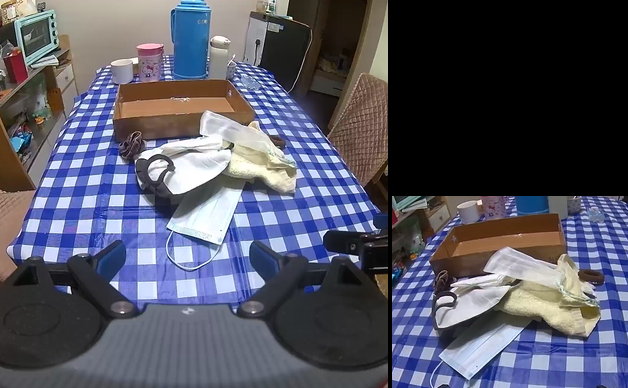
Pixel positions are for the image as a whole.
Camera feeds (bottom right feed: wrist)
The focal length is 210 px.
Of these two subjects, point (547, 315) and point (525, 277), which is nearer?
point (547, 315)

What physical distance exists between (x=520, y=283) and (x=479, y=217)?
551 mm

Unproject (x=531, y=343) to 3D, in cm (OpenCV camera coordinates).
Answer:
(3.6, 8.8, 36.2)

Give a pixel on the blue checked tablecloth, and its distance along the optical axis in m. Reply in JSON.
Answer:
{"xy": [624, 337], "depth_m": 0.335}

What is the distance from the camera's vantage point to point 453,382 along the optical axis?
12.88 inches

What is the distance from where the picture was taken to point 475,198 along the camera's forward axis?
1.53 metres

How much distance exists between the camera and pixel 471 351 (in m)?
0.36

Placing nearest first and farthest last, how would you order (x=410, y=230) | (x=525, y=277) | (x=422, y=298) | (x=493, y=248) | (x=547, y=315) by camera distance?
(x=547, y=315), (x=525, y=277), (x=422, y=298), (x=493, y=248), (x=410, y=230)

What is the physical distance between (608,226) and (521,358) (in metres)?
0.57

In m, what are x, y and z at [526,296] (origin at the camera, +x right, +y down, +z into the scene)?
(0.031, 0.008, 0.402)

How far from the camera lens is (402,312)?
0.50 metres

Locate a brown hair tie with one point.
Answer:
(591, 276)

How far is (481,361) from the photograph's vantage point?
34.0 cm

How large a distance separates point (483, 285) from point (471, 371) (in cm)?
16.1

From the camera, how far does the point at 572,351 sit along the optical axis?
0.34 meters

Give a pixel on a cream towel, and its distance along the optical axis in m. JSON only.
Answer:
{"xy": [549, 308], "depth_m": 0.384}

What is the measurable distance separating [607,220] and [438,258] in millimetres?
592

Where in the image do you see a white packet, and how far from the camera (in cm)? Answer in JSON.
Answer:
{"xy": [523, 265], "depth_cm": 41.7}

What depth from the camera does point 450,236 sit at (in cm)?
65.2

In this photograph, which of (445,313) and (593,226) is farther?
(593,226)

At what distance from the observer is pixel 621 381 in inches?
10.90
